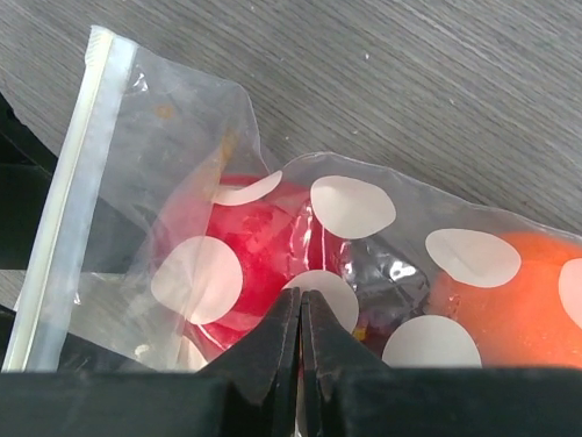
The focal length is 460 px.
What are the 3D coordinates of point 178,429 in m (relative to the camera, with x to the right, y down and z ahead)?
(-0.009, 0.017, 0.035)

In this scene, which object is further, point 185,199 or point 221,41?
point 221,41

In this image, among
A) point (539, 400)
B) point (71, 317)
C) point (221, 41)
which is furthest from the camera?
point (221, 41)

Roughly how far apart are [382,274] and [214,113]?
96 millimetres

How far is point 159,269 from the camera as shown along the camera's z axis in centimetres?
14.9

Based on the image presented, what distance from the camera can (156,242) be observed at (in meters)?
0.150

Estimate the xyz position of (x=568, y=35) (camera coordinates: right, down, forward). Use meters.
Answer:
(0.121, -0.080, 0.198)

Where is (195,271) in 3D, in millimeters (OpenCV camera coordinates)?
(-31, 17, 150)

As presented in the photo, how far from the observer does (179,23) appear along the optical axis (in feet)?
0.769

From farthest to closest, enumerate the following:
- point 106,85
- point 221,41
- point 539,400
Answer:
point 221,41
point 106,85
point 539,400

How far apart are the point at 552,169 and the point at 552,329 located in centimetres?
8.9

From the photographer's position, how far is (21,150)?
15.8 centimetres

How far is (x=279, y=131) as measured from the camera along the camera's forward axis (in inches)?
8.85

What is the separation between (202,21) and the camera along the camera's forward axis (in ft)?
0.761

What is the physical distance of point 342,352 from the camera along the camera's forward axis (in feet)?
0.292

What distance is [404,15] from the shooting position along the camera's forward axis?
0.212m

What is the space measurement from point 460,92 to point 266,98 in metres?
0.091

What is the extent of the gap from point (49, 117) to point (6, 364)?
173 mm

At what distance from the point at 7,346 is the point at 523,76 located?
0.219 m

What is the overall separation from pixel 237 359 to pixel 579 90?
0.638ft

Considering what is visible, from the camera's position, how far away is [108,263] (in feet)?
0.454

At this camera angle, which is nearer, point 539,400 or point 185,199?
point 539,400
